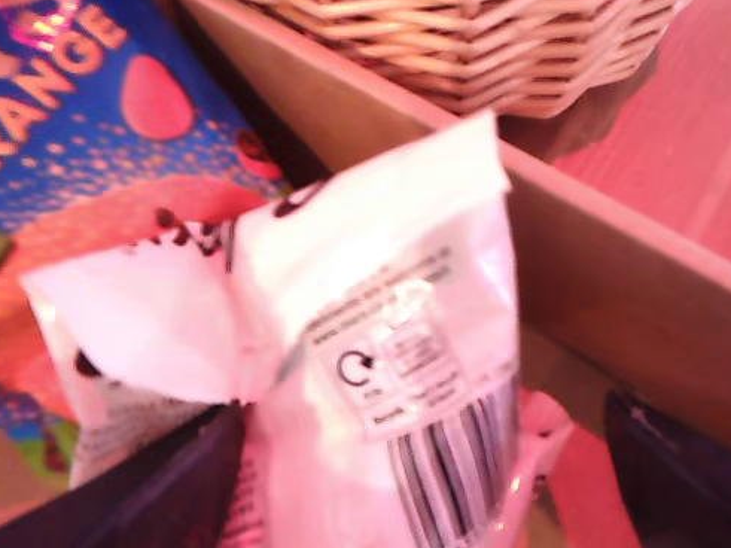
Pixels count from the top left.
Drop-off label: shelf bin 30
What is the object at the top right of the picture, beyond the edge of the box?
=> It is a woven wicker basket.
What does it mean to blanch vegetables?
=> Boil them briefly, then cool them quickly in ice water.
Compute the norm of the vector from the surface at [14, 30] to the surface at [230, 495].
=> Roughly 0.100m
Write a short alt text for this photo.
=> A pink-tinted close-up of a crinkly white packet with a barcode, next to a colourful blue and orange package in a box.
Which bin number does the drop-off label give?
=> Bin 30
distance from camera to the crinkly whitish barcode bag @ [361, 398]?
=> Roughly 0.112m
Does the surface at [230, 495] lie farther from the camera than the surface at [36, 370]?
=> No
Compute the depth of the surface at [137, 499] in camera coordinates.
=> Roughly 0.095m
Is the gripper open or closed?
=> It looks open.
